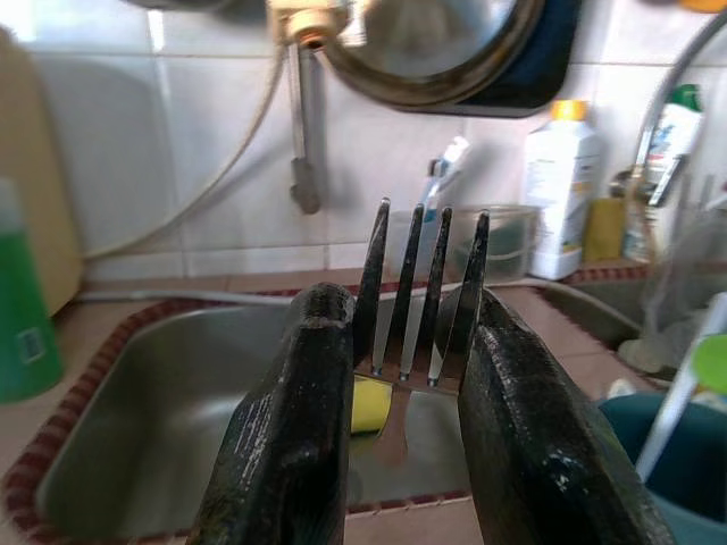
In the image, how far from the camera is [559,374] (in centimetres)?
6.9

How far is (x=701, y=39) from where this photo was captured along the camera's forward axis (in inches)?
21.49

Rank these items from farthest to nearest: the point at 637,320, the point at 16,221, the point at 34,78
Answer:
the point at 637,320 > the point at 34,78 > the point at 16,221

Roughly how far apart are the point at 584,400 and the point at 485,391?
0.047ft

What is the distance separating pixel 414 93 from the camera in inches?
20.92

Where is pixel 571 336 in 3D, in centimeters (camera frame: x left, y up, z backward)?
(-21.1, -7.0, -46.4)

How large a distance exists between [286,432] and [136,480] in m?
0.462

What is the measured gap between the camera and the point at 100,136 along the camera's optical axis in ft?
1.730

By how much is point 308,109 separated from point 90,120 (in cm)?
25.0

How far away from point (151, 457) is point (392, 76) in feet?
1.589

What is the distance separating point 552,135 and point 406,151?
182 millimetres

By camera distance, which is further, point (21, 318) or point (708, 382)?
point (21, 318)

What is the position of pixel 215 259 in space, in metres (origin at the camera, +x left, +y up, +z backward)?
(0.200, 0.013, -0.600)

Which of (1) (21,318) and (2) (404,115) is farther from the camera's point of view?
(2) (404,115)

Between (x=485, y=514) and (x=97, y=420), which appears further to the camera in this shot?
(x=97, y=420)

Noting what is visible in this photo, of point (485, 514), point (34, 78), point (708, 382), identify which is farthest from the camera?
point (34, 78)

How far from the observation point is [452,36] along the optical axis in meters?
0.487

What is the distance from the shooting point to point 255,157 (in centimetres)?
56.5

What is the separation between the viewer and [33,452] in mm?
310

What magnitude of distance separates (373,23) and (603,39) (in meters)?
0.331

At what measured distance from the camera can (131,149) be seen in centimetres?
53.7

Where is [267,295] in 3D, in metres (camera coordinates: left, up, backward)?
(0.120, -0.032, -0.553)

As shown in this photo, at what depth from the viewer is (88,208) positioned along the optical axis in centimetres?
54.8
